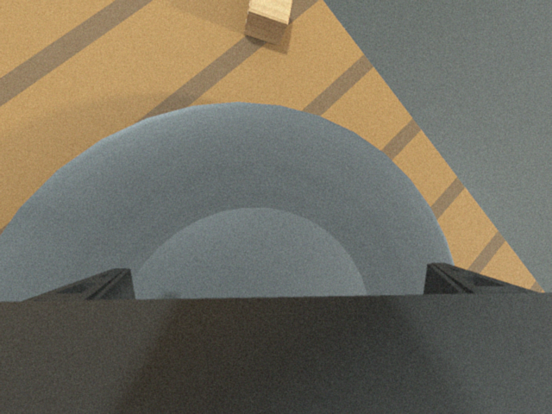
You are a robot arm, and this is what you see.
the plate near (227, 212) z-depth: 0.16 metres
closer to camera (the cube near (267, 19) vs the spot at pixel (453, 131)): the cube near (267, 19)
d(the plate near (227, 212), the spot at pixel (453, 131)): 1.55 metres
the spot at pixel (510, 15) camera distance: 1.47 metres
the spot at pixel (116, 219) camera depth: 0.14 metres
